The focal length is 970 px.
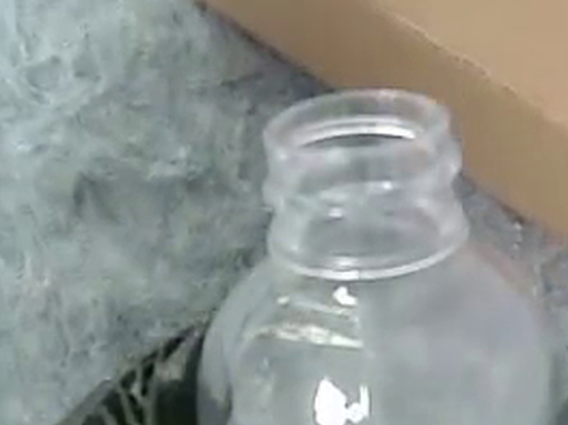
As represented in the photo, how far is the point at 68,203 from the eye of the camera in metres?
0.262

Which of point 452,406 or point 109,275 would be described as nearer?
point 452,406

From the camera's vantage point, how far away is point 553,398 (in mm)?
115

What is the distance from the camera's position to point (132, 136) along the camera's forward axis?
0.268m

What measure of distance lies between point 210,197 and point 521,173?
82 millimetres

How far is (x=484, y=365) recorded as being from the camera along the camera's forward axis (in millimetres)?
113

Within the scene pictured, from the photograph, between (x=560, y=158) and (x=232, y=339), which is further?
(x=560, y=158)

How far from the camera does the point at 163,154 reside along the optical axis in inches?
10.42

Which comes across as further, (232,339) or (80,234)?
(80,234)

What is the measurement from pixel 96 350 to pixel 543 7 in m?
0.152

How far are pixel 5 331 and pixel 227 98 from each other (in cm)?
8.3

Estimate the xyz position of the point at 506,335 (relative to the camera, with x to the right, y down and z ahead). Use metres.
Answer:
(0.027, 0.015, 0.115)

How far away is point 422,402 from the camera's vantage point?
4.40 inches

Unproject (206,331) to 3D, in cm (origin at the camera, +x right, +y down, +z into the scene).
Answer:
(-1.0, 1.6, 13.0)

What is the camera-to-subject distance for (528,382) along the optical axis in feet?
0.374

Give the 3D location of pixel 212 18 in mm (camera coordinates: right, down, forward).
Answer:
(-20, -55, 281)

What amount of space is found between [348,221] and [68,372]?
0.484 feet

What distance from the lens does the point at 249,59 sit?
0.898 ft

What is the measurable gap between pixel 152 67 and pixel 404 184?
0.175 m

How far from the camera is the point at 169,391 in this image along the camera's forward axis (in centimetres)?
12.0
